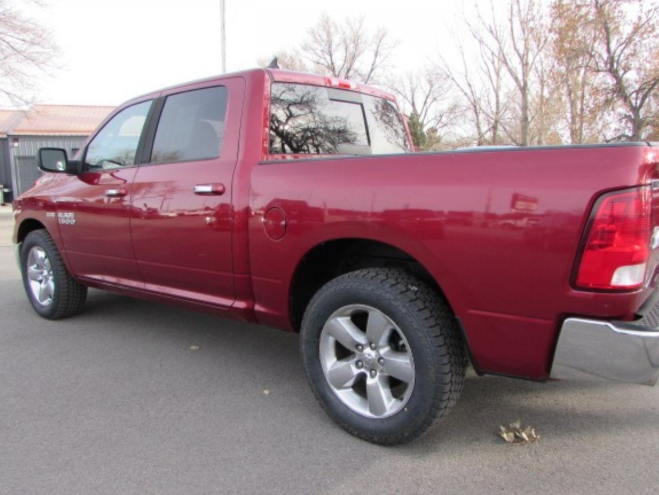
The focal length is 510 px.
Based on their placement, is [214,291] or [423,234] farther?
[214,291]

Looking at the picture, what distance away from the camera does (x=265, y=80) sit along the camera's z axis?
122 inches

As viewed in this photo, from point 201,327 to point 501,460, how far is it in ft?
9.47

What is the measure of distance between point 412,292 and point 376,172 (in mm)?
582

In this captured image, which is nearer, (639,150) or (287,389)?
(639,150)

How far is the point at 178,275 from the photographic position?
3.40 m

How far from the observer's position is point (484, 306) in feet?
6.97

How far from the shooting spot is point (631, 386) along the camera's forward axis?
3.21 meters

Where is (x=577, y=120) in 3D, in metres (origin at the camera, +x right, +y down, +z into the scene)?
(6.44, -3.31, 13.27)

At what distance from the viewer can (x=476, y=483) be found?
7.33ft

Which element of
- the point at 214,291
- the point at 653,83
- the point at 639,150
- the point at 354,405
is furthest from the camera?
the point at 653,83

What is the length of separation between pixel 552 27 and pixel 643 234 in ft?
42.5

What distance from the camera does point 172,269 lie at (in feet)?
11.2

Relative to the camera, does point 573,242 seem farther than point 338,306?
No

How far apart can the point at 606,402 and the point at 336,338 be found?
1.69 metres

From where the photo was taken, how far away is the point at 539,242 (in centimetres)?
192

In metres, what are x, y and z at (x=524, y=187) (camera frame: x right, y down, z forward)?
(0.74, -0.23, 1.93)

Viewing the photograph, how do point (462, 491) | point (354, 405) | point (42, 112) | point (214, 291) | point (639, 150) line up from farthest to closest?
point (42, 112) > point (214, 291) > point (354, 405) > point (462, 491) > point (639, 150)

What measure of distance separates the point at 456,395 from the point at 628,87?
1543 centimetres

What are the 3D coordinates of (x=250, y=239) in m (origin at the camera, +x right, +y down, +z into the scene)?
(-0.45, -0.05, 2.88)

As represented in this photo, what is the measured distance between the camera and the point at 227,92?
10.4ft

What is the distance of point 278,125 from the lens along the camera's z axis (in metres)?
3.17

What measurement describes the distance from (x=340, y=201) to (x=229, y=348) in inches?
78.6
